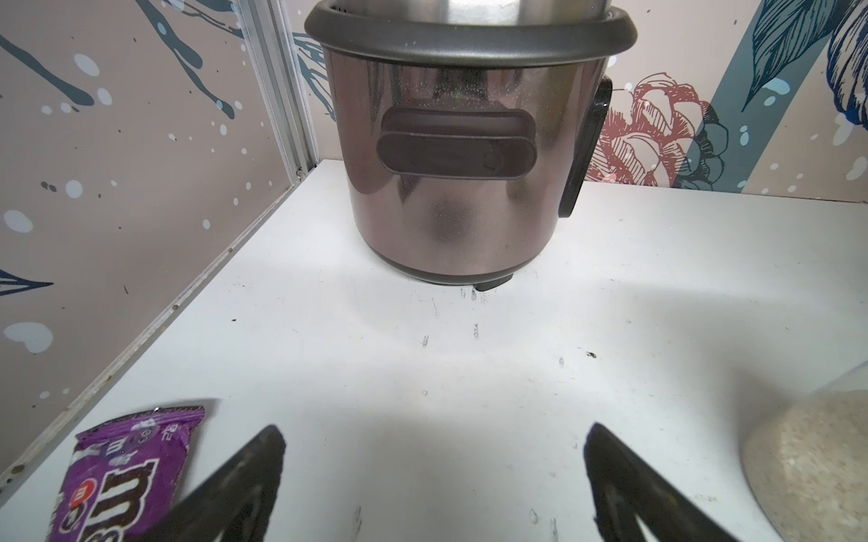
If an outpainting tool extended the scene outward past the purple candy packet near (123, 473), away from the steel rice cooker, which border would grow, right or left?
A. left
B. right
=> A
If I drag the purple candy packet near (123, 473) straight toward the steel rice cooker, which way does it move in the image, left or right?
A. left
B. right
=> B
